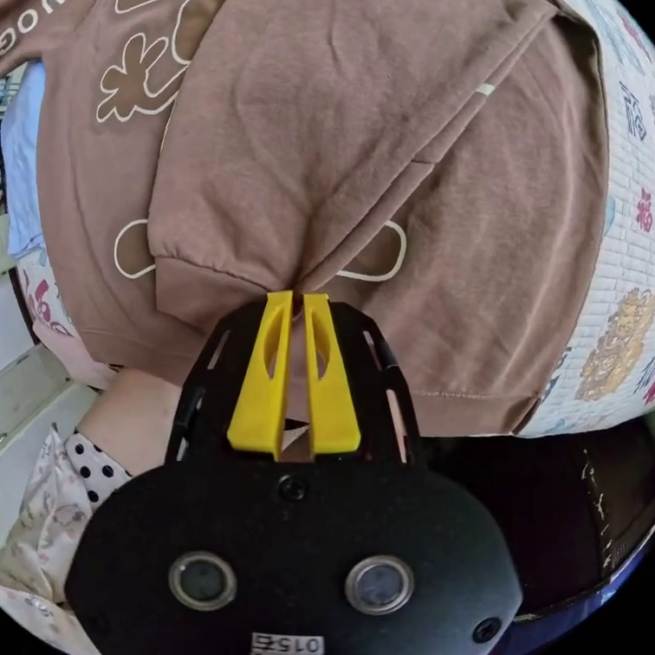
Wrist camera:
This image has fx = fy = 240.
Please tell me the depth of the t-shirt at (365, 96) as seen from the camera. 0.142m
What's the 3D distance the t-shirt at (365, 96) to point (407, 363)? 0.264m
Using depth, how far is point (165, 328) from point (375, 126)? 0.337m
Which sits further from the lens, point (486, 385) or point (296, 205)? point (486, 385)
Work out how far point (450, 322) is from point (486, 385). 0.112m
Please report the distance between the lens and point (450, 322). 0.240m
